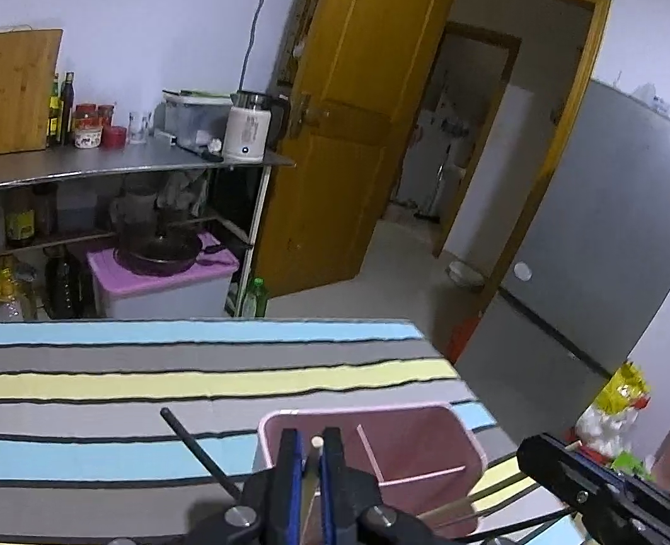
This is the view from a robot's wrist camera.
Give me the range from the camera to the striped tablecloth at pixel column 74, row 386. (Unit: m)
Roughly 0.331 m.
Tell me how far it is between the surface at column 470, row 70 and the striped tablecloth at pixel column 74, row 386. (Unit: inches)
Roughly 151.0 in.
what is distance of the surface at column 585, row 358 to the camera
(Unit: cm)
Roughly 101.0 cm.
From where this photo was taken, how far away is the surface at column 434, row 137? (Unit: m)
Roughly 3.822 m.
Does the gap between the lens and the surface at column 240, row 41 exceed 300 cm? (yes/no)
No.
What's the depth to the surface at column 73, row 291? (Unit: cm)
Roughly 129.1 cm.
